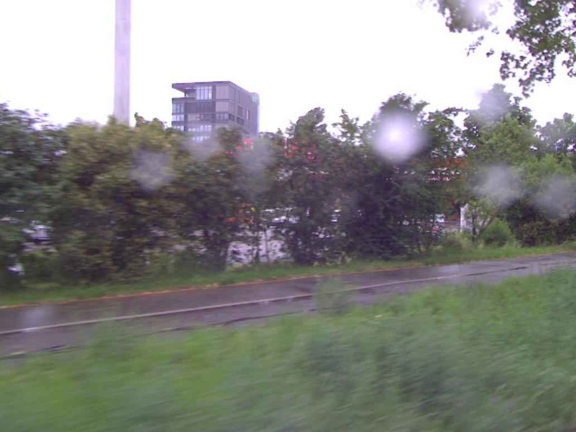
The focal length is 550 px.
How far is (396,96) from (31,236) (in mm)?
10039

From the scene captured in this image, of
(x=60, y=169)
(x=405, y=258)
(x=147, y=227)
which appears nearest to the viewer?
(x=60, y=169)

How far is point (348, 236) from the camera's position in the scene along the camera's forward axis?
17.8m

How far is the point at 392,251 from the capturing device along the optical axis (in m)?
17.1

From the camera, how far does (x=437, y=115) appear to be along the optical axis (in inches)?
669

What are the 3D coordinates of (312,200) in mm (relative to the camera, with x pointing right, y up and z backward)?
(668, 406, -15145)

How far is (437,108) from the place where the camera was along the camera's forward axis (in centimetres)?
1711

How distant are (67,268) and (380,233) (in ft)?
30.8

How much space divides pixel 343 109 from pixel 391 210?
385 centimetres

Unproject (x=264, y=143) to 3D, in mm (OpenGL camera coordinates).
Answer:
(-588, 1761, -13848)

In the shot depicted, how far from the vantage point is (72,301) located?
8.98m

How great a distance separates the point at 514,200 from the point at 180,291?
63.9 ft

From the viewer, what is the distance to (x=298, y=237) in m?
15.1

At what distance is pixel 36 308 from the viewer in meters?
8.32

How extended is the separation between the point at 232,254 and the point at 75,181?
13.1ft

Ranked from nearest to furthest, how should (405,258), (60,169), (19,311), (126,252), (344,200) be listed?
(19,311)
(60,169)
(126,252)
(344,200)
(405,258)

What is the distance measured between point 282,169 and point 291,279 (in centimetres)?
419

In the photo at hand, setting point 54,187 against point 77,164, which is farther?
point 54,187

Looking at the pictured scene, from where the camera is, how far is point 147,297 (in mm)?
9201

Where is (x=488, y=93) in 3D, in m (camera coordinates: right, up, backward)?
(13.25, 7.74, -35.86)

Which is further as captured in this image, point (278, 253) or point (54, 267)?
point (278, 253)

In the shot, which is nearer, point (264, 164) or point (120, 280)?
point (120, 280)

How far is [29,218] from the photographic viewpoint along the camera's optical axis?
428 inches
